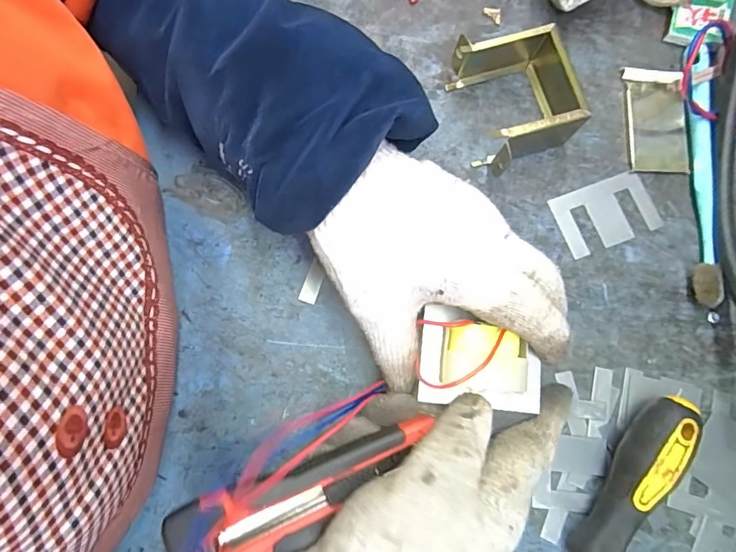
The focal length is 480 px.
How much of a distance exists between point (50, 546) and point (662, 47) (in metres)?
0.459

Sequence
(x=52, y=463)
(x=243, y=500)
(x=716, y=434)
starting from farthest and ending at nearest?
(x=716, y=434)
(x=243, y=500)
(x=52, y=463)

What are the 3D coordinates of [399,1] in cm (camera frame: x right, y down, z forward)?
(2.3, -20.5, 35.8)

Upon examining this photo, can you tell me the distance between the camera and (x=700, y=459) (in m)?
0.307

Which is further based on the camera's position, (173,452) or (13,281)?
(173,452)

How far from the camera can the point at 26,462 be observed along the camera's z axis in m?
0.141

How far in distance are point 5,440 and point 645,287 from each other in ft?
1.145

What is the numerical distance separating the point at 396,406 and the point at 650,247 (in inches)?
8.17

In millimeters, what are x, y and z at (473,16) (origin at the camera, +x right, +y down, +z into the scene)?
(77, -192, 357)

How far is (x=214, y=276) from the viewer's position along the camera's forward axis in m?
0.313

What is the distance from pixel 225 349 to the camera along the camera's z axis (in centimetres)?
30.4

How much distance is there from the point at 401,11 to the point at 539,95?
0.119 meters

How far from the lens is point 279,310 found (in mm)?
311

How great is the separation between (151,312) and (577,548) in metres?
0.266

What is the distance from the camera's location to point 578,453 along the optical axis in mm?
302

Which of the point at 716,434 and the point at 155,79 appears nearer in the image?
the point at 155,79

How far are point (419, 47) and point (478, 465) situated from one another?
286mm

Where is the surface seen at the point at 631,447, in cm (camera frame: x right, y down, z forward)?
(15.0, 9.8, 28.2)

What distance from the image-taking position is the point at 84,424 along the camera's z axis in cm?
16.7

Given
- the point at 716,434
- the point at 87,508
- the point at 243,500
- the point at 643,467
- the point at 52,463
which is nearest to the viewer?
the point at 52,463

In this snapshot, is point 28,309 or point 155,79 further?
point 155,79

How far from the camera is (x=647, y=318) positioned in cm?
32.2

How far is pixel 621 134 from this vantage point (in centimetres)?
34.5
